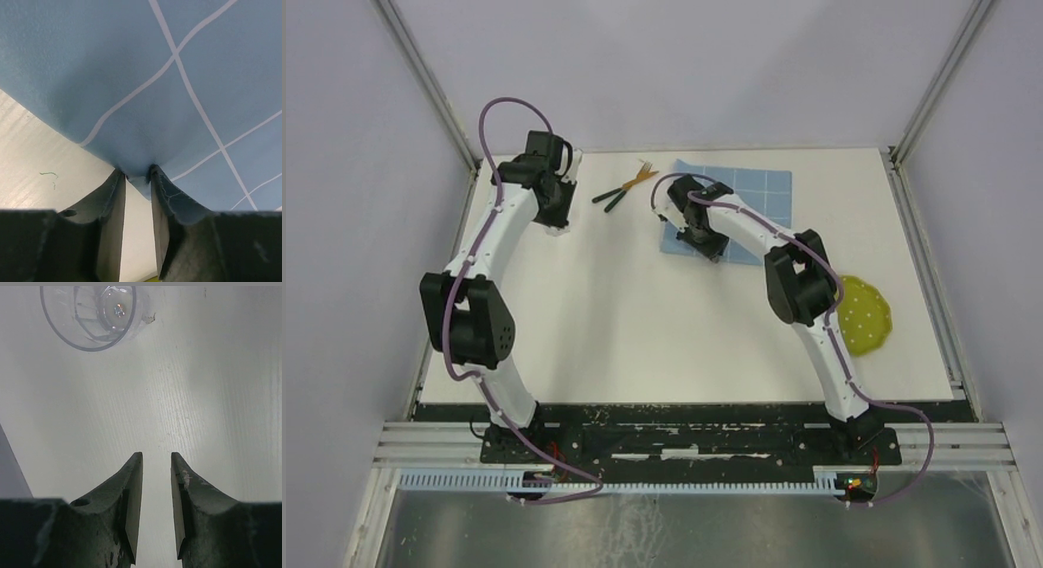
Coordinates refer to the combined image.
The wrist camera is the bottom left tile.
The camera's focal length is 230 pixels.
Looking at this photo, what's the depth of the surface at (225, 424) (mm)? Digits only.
283
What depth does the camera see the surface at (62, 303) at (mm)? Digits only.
217
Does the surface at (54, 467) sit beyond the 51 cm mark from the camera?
No.
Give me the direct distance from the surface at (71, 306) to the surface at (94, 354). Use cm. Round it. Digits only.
8
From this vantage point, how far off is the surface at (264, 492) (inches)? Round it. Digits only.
12
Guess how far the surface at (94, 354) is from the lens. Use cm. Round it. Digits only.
30
